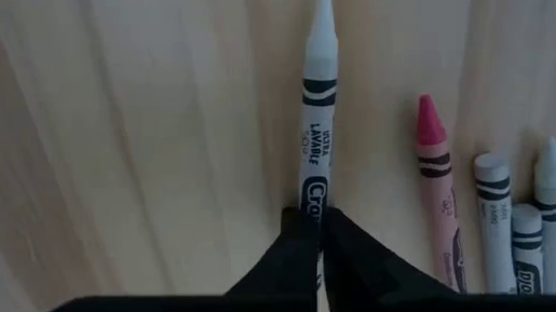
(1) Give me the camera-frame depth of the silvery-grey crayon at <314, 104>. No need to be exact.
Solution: approx. 3 inches
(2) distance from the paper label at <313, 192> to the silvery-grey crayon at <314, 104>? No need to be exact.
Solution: approx. 1 inch
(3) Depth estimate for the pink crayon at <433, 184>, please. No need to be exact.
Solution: approx. 4 inches
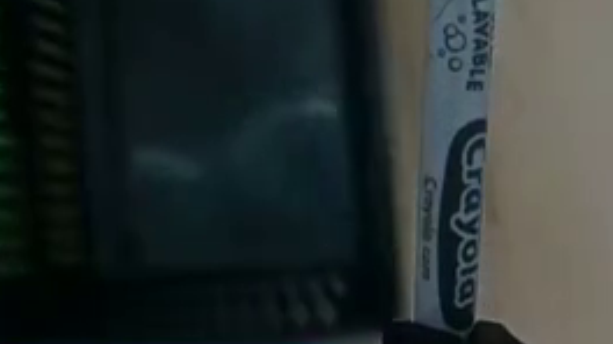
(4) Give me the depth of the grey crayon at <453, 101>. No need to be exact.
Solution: approx. 4 inches
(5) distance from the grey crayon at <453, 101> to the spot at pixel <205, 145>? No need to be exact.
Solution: approx. 6 inches
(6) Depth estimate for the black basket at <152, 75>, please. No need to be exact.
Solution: approx. 9 inches
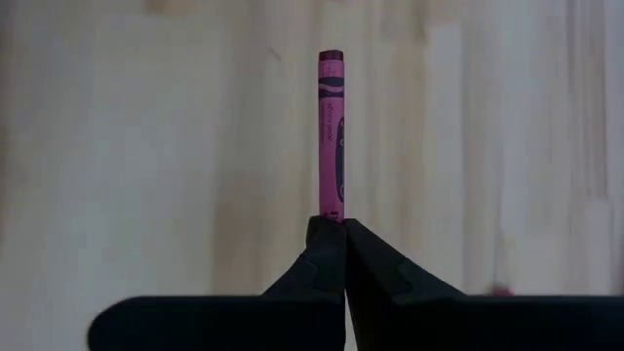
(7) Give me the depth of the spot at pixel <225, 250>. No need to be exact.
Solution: approx. 7 inches
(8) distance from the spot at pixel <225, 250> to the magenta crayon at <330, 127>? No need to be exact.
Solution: approx. 4 inches
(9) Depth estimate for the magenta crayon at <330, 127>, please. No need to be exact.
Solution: approx. 4 inches
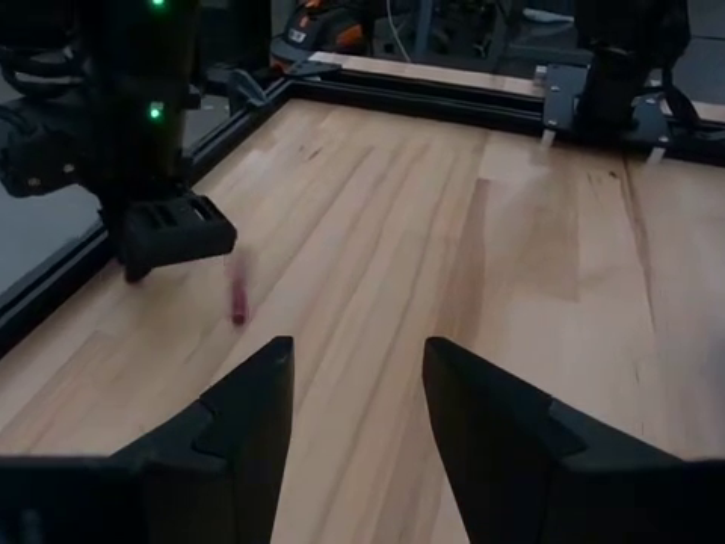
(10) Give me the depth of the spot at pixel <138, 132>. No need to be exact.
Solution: approx. 11 inches
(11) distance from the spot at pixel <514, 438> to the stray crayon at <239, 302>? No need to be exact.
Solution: approx. 11 inches
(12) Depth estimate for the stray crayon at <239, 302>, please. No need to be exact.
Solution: approx. 13 inches
